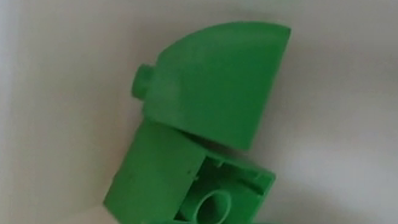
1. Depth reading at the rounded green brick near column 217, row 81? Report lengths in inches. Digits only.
4.5
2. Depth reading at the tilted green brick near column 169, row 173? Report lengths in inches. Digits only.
4.9
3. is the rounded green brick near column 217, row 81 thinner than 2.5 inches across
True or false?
True
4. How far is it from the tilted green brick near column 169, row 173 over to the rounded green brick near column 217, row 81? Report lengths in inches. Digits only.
1.1
